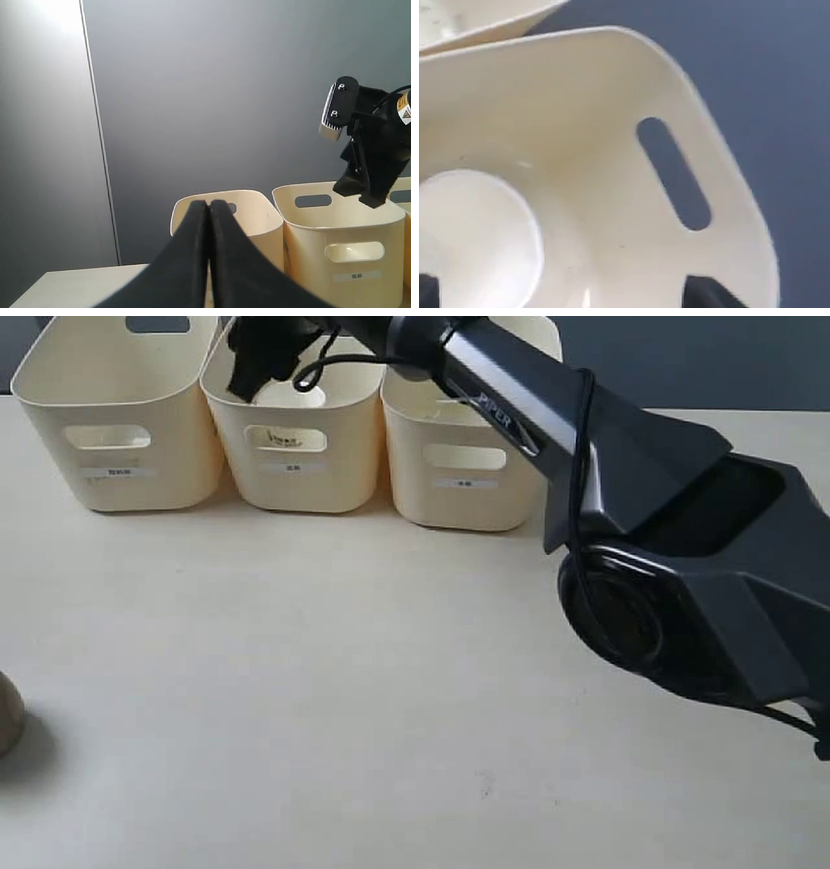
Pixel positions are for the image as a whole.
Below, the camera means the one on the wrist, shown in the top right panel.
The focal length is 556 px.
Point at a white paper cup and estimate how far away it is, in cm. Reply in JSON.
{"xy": [461, 246], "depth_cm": 24.9}
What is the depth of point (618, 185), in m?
0.374
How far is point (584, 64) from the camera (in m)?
0.306
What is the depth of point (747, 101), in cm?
45.2
